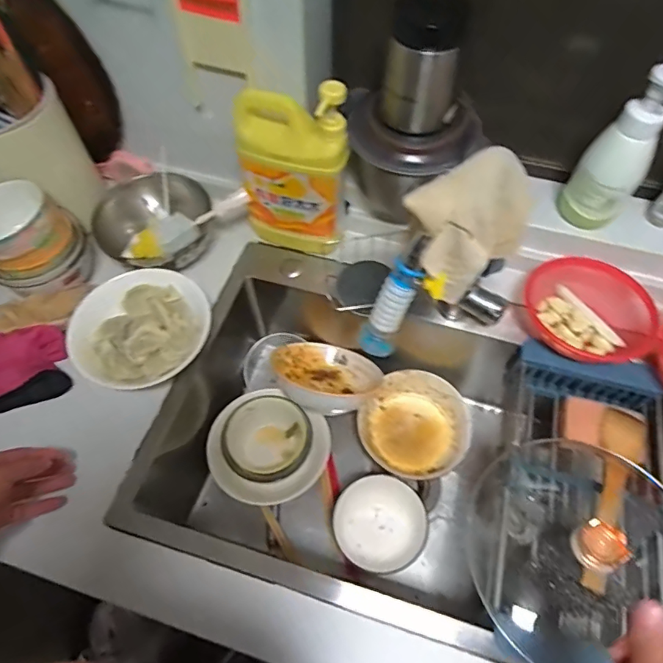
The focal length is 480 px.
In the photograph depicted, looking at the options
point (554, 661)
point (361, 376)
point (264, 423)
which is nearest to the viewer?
point (554, 661)

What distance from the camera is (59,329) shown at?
0.625 metres

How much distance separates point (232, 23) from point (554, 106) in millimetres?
633

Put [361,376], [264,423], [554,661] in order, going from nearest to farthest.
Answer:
[554,661] → [264,423] → [361,376]

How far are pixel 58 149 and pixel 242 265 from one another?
30.9cm

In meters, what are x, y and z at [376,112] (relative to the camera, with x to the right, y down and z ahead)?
(0.058, -0.277, 0.613)

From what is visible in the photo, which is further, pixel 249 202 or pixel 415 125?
pixel 249 202

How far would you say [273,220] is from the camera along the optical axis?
0.716m

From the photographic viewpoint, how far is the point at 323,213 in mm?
671

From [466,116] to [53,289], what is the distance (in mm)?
579

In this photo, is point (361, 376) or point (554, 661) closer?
point (554, 661)

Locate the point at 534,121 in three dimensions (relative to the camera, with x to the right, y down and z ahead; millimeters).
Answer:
(383, -396, 914)

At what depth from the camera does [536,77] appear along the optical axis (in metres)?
0.845

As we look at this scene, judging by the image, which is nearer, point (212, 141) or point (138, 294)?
point (138, 294)

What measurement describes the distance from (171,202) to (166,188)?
2.4 cm

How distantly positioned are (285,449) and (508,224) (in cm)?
44.3

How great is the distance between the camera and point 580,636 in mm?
554

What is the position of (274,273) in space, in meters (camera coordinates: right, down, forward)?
(-0.086, -0.088, 0.731)

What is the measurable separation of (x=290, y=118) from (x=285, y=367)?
37.1 cm

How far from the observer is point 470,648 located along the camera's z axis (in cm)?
49.6

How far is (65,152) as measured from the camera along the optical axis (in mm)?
718

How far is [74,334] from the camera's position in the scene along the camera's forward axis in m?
0.628

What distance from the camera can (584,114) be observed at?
919 mm
